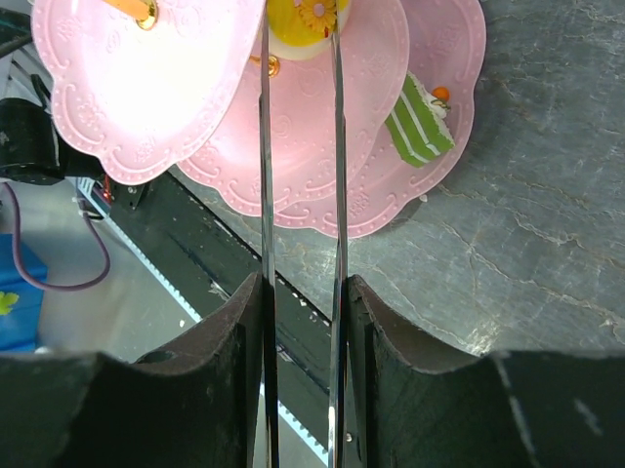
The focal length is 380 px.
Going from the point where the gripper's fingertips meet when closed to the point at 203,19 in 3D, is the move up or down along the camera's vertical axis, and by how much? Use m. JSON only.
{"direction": "up", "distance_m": 0.107}

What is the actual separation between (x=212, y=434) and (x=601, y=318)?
0.30m

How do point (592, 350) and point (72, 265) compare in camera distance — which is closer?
point (592, 350)

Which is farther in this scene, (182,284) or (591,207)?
(182,284)

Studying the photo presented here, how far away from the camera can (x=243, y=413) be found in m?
0.09

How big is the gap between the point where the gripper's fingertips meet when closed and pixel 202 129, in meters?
0.07

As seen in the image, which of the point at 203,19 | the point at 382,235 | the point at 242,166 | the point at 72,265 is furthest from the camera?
the point at 72,265

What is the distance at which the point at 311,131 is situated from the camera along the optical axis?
256 mm

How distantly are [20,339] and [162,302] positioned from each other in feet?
1.21

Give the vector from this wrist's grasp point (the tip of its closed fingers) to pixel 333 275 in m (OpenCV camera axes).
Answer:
(0.024, 0.022, 0.226)

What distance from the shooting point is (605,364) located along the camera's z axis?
34mm

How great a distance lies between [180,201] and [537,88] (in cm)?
38.6

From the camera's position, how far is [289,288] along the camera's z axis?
402 mm

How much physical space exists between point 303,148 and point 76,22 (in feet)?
0.47

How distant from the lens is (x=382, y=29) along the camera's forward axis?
20.9 cm

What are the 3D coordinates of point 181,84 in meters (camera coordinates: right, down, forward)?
(-0.057, -0.067, 0.168)

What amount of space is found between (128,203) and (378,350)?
51.5 cm

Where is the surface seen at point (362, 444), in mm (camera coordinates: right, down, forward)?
(14, 56, 101)

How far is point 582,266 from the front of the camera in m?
0.27

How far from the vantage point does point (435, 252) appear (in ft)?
1.06

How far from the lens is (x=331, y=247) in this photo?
37.3 cm

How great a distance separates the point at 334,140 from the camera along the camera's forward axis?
245 mm

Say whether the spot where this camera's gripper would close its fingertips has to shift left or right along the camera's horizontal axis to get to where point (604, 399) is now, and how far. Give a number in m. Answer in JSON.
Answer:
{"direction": "right", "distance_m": 0.027}

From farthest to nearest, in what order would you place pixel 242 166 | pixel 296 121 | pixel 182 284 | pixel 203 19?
pixel 182 284 → pixel 242 166 → pixel 296 121 → pixel 203 19

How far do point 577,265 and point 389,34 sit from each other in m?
0.21

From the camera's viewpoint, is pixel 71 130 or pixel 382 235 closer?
pixel 71 130

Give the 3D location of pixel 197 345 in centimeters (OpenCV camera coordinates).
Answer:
(-2.4, 2.3, 8.1)
